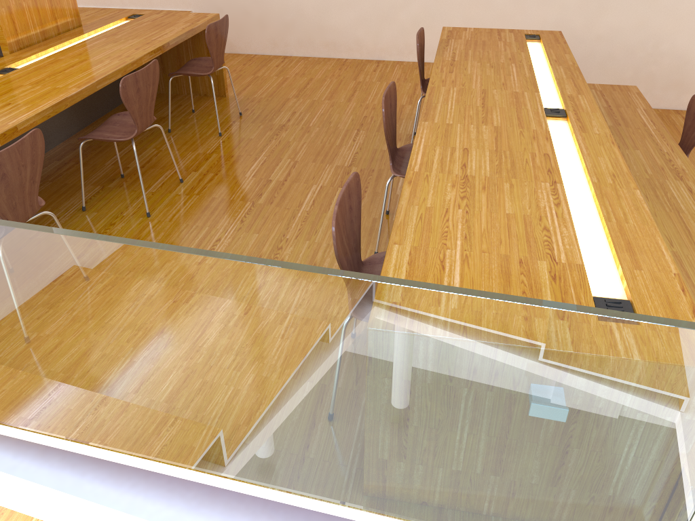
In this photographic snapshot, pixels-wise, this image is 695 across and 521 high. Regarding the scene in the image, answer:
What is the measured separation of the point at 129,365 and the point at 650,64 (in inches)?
204

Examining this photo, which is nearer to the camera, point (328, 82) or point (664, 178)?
point (664, 178)

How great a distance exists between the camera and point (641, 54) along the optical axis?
516 cm

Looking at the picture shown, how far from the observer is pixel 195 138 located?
13.0 ft

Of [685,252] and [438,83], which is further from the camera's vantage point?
[438,83]

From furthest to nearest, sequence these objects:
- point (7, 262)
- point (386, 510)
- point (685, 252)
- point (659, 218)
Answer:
point (659, 218) > point (685, 252) > point (386, 510) > point (7, 262)

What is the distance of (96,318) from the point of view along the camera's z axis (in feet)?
5.00

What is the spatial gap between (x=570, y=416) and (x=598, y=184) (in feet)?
3.22

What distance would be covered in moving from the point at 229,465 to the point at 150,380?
34cm

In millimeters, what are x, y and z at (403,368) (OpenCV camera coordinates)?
(125, 241, 1340)

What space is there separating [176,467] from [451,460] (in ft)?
2.73

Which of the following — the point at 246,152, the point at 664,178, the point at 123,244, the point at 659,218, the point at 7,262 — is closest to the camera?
the point at 123,244

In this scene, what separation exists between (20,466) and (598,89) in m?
3.74

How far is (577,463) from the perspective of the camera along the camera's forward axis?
1355 mm

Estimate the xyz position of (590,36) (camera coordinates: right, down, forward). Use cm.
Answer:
(208, -192, 515)

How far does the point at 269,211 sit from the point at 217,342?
172 centimetres

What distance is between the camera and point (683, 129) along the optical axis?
3.56 meters

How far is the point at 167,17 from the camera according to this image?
4283 millimetres

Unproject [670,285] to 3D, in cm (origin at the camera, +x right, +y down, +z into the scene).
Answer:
(81, 6, 151)

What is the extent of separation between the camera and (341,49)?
5602 mm

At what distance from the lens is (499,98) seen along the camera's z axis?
2745 millimetres

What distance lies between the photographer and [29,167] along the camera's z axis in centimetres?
217
